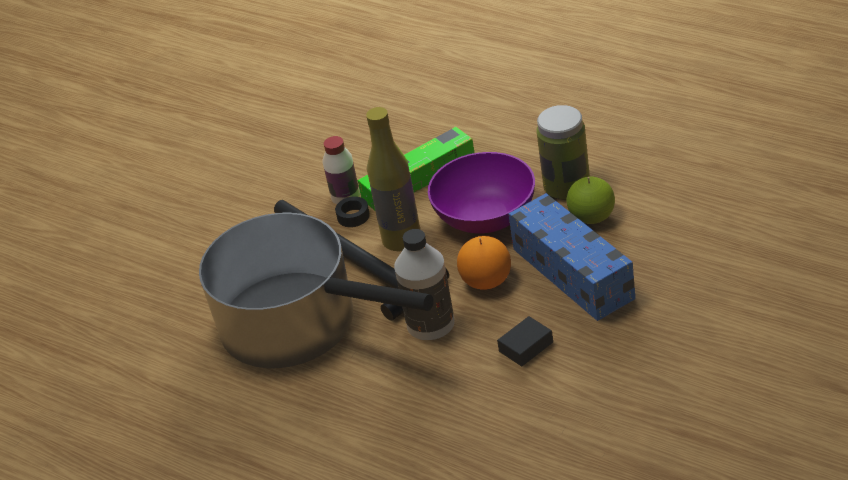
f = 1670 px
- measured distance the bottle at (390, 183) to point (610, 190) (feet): 1.0
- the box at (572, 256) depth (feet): 7.5
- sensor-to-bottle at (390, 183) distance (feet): 7.8
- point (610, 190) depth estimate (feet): 7.9
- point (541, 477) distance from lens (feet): 6.8
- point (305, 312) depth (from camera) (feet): 7.4
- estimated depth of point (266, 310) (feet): 7.3
